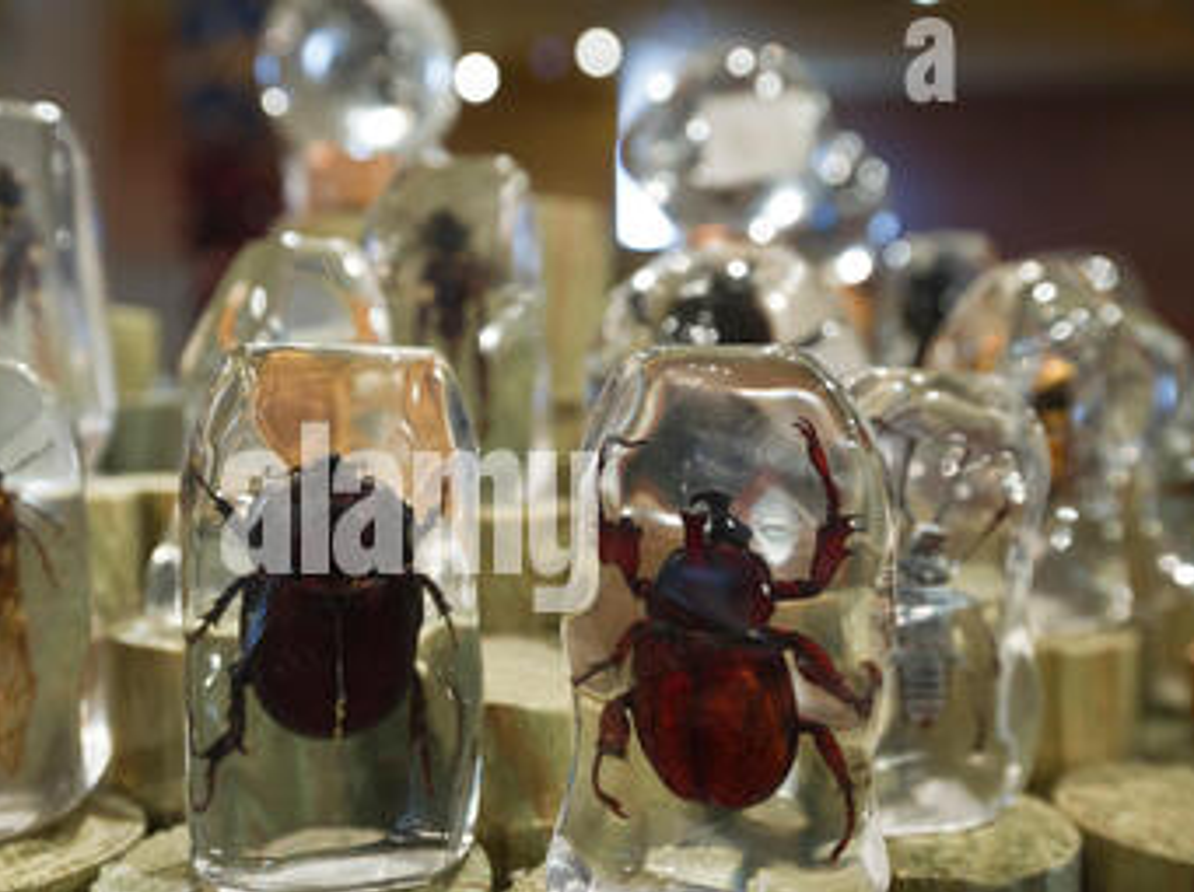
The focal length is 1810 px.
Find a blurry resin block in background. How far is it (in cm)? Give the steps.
Position in the image: (957, 596)
Edge pixels: (957, 376), (957, 827)
Span in pixels = 827 - 376 = 451 px
Physical span ~ 6.7 cm
Depth = focal length * physical span / span in pixels = 1810 * 6.7 / 451 = 26.9 cm
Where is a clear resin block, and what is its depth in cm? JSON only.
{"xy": [730, 669], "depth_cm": 21.7}
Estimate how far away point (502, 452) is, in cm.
33.7
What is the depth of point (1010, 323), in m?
0.323
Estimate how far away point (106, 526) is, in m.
0.323
